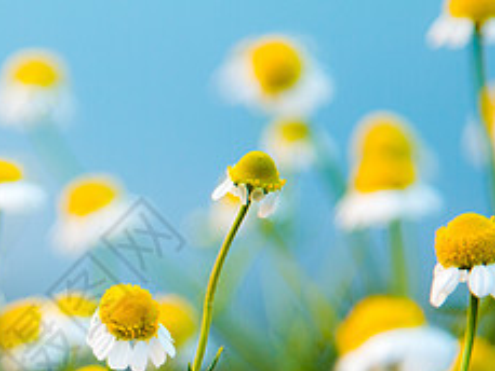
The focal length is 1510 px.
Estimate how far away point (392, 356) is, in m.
0.156
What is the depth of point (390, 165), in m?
0.191
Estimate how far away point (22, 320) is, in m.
0.179
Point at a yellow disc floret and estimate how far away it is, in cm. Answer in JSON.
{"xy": [377, 320], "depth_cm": 16.4}
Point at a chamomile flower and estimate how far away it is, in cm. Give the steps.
Position in the image: (390, 348)
Edge pixels: (336, 344), (455, 354)
Apparent size = sqrt((455 - 336)**2 + (354 - 344)**2) = 119 px
Actual size ~ 1.3 cm
Distance from the camera = focal length * actual size / apparent size = 1510 * 1.3 / 119 = 16.5 cm
